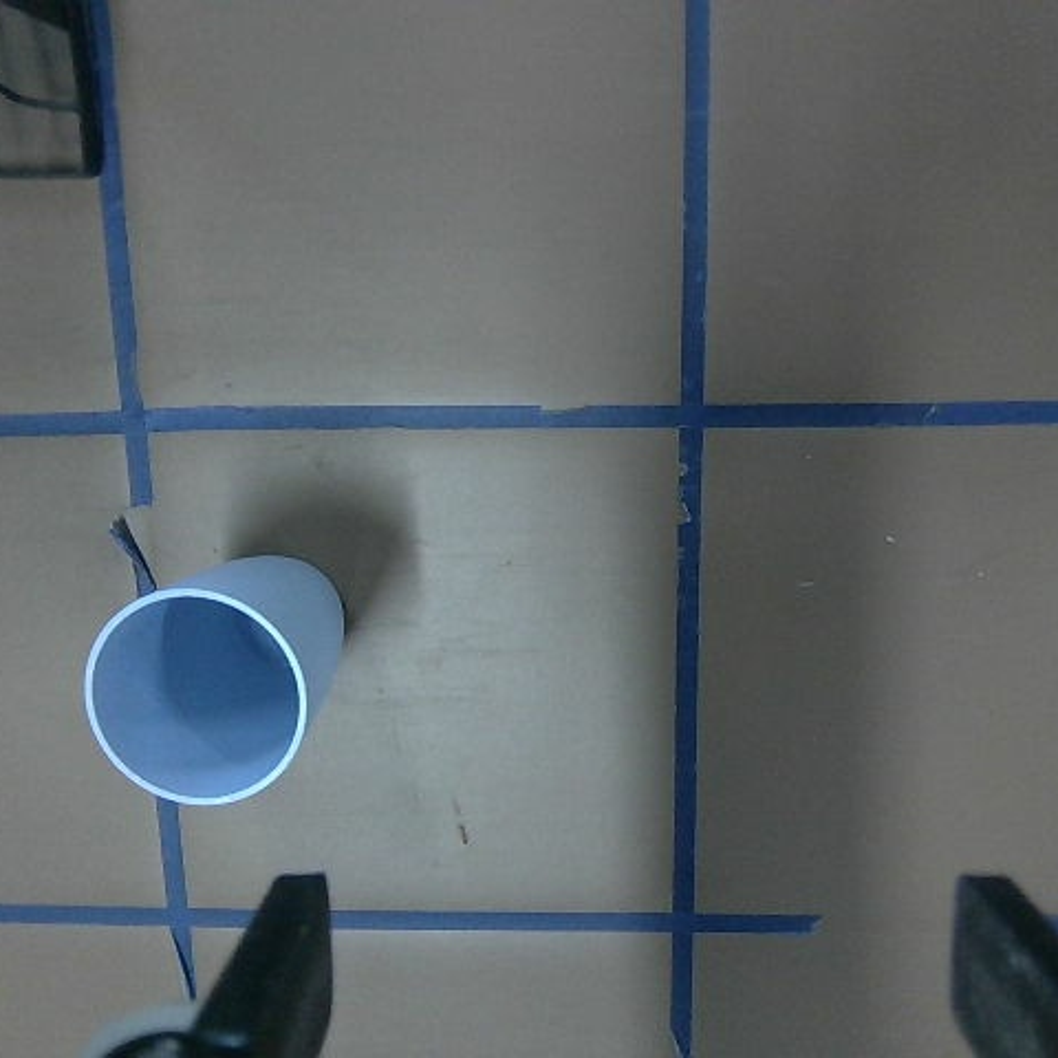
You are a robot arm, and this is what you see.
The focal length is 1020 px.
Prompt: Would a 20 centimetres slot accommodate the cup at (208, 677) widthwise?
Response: yes

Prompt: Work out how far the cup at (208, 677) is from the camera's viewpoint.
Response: Depth: 43.1 centimetres.

